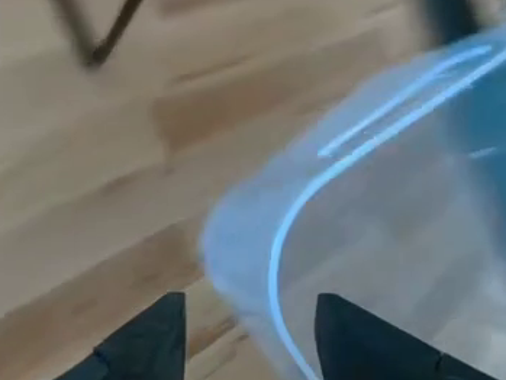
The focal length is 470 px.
**Question:** Sideways move to line up with the tub at (x=431, y=231), please.
**Answer:** 207 mm to the right

